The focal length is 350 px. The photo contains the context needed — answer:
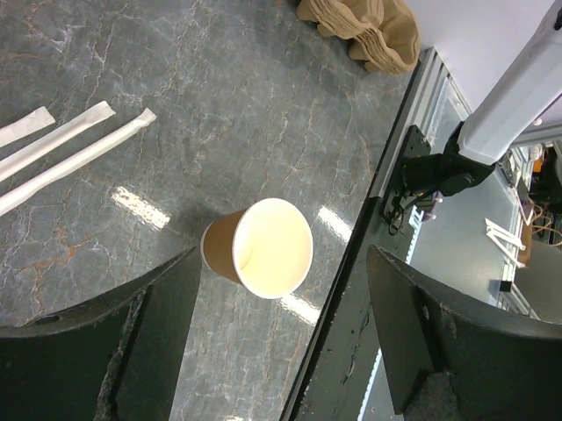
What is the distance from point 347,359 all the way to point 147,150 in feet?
1.25

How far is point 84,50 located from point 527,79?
435mm

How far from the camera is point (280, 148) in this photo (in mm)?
436

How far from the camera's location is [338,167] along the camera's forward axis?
1.648 ft

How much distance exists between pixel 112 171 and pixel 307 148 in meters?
0.25

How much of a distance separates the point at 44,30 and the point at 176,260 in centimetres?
28.5

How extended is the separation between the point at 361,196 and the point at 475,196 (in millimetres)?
405

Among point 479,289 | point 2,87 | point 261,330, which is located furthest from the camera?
point 479,289

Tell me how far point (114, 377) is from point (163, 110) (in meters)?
0.31

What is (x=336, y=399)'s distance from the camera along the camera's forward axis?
1.536 ft

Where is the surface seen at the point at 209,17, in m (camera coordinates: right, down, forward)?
(-0.086, -0.219, 0.384)

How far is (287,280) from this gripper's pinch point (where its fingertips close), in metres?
0.18

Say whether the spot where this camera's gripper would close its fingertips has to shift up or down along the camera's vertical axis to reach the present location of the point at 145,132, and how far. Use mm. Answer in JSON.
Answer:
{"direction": "up", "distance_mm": 95}

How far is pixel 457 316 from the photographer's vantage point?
0.07m

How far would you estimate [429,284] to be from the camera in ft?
0.32

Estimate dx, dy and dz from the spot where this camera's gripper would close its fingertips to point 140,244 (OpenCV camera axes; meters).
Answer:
(-0.135, 0.012, 0.173)

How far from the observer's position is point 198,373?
1.148 feet

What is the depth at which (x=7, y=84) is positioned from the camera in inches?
10.50

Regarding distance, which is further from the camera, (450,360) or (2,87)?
(2,87)

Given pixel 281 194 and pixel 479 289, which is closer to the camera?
pixel 281 194

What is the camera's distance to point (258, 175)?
41.2cm

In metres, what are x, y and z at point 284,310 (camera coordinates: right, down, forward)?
(-0.002, 0.122, 0.424)

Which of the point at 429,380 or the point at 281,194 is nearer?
the point at 429,380

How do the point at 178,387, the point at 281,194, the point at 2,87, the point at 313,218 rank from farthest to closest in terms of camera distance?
the point at 313,218 > the point at 281,194 > the point at 178,387 > the point at 2,87

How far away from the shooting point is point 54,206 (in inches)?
11.06

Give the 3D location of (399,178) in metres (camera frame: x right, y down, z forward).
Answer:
(0.191, -0.056, 0.580)

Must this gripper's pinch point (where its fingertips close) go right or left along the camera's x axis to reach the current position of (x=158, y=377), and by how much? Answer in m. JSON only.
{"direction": "left", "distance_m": 0.036}
